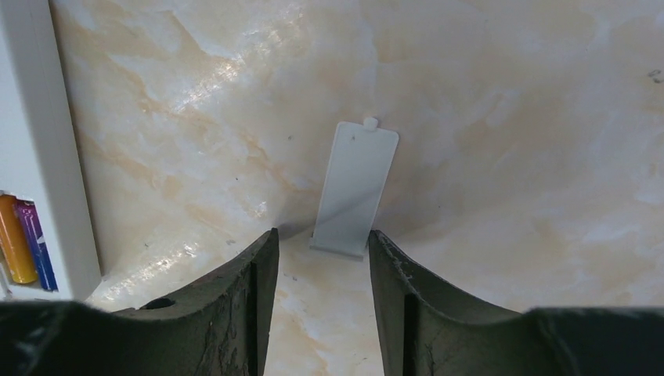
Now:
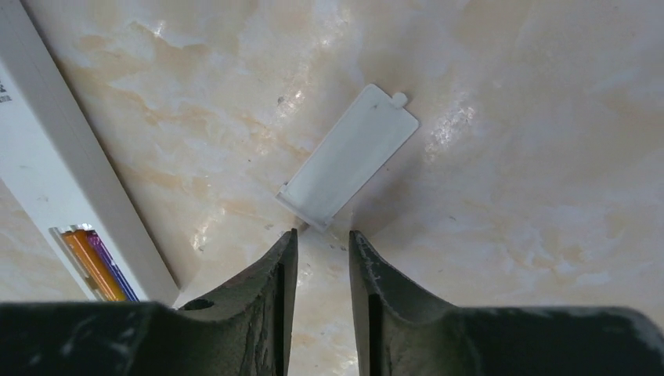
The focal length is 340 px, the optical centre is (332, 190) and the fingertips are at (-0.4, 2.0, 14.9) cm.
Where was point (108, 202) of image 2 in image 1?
[60, 175]
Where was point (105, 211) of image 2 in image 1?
[53, 182]
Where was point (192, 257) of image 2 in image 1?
[131, 248]
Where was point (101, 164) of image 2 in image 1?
[65, 132]
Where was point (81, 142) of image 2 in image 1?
[52, 104]
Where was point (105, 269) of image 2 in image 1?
[23, 242]
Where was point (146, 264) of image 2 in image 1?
[78, 246]
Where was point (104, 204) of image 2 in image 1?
[54, 174]
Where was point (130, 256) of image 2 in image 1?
[64, 235]
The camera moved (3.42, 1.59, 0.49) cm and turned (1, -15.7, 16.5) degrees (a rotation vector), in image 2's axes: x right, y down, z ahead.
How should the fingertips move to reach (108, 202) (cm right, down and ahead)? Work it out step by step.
Match in image 1: (60, 175)
Lens distortion: small
Without the rotation = (60, 175) rotated by (-1, 15.7, -16.5) degrees = (193, 237)
Shift in x = 193 - 108 = 85 px
Pixels from centre = 193 - 332 = -139 px
Depth = (focal length * move right - pixels from centre * move ahead) / shift = (340 * 3.42 - (-139) * 0.49) / 85 = (1162.8 - (-68.11)) / 85 = 1230.91 / 85 = 14.5 cm
Right of the camera = (x - centre x) * depth / focal length = (108 - 332) * 14.5 / 340 = -9.6 cm
Down from the camera = (y - centre y) * depth / focal length = (202 - 190) * 14.5 / 340 = 0.5 cm
Offset = (right, down, depth) - fingertips = (-9.6, 0.5, 14.5) - (-0.4, 2.0, 14.9) = (-9.2, -1.5, -0.4) cm
Between the fingers? no
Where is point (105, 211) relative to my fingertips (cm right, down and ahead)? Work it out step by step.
Match in image 1: (53, 182)
Lens distortion: small
Without the rotation = (53, 182) rotated by (-1, 15.7, -16.5) degrees = (190, 244)
Shift in x = 190 - 105 = 85 px
Pixels from centre = 190 - 332 = -142 px
Depth = (focal length * move right - pixels from centre * move ahead) / shift = (340 * 3.42 - (-142) * 0.49) / 85 = (1162.8 - (-69.58)) / 85 = 1232.38 / 85 = 14.5 cm
Right of the camera = (x - centre x) * depth / focal length = (105 - 332) * 14.5 / 340 = -9.7 cm
Down from the camera = (y - centre y) * depth / focal length = (211 - 190) * 14.5 / 340 = 0.9 cm
Offset = (right, down, depth) - fingertips = (-9.7, 0.9, 14.5) - (-0.4, 2.0, 14.9) = (-9.3, -1.1, -0.4) cm
Between the fingers? no
